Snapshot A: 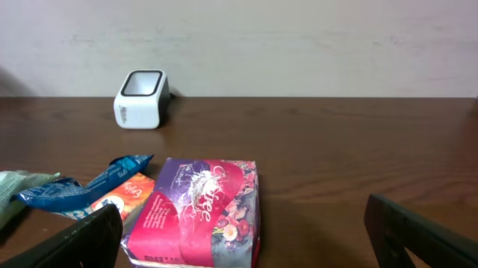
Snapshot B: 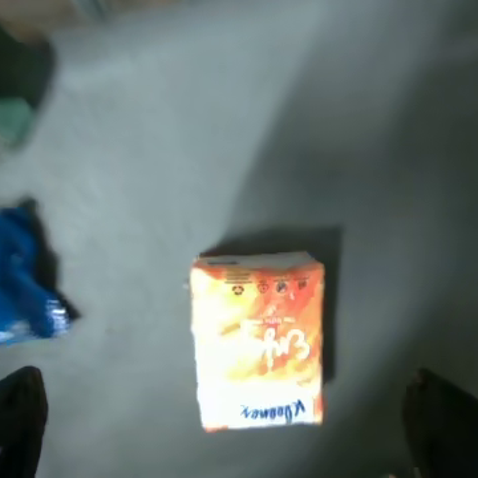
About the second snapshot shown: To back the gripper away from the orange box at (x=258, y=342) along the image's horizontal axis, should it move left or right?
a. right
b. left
b
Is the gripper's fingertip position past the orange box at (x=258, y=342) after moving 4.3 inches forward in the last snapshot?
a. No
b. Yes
b
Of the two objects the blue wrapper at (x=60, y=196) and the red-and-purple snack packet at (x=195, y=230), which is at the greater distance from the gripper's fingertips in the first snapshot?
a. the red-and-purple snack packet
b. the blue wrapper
b
